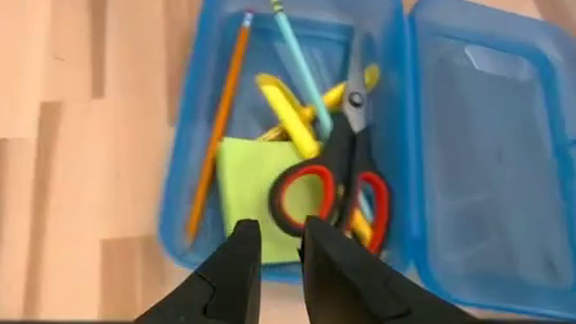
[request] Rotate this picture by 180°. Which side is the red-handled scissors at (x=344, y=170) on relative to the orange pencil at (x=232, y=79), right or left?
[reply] left
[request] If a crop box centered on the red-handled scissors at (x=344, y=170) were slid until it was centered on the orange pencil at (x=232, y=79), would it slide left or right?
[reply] left
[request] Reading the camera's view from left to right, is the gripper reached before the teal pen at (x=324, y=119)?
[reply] yes
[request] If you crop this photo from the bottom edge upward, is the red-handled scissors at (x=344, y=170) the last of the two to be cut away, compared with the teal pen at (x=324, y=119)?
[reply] no
